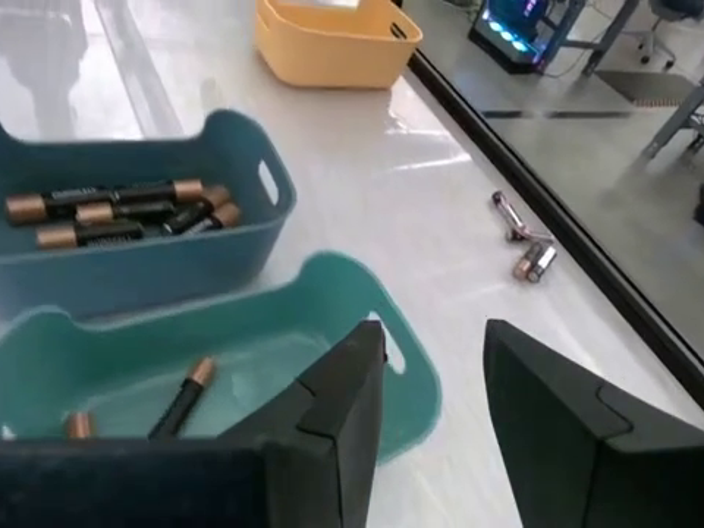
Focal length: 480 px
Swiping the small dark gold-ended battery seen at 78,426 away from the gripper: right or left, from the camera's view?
left
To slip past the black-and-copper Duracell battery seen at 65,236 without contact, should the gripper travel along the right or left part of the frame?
right
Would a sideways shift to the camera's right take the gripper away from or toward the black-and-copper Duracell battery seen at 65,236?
away from
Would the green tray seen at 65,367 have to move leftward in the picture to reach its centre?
no
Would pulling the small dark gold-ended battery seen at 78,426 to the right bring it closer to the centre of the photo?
yes
